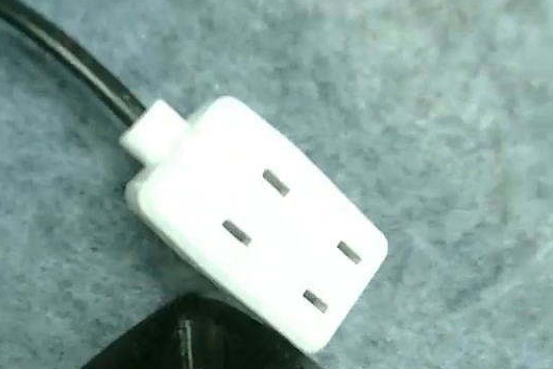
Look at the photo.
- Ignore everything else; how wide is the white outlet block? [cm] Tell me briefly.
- The width of the white outlet block is 2.8 cm.
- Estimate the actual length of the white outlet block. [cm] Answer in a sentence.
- The length of the white outlet block is about 5.2 cm.
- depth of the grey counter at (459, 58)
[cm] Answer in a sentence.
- The distance from the camera to the grey counter comes out to 9.8 cm.
